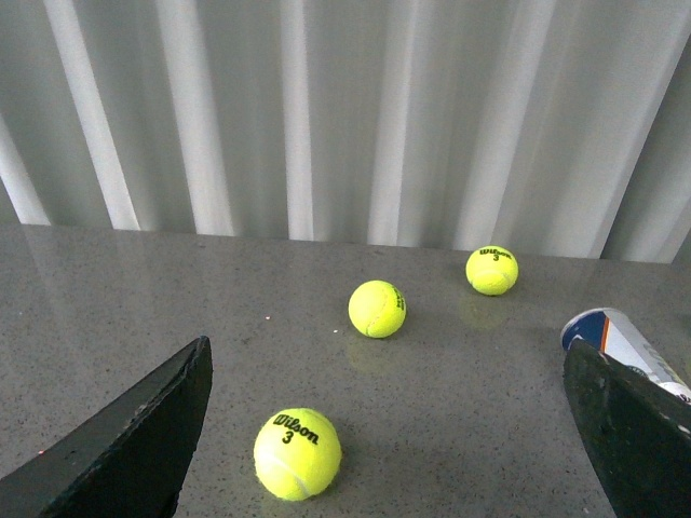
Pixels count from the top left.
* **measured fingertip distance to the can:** 38 cm
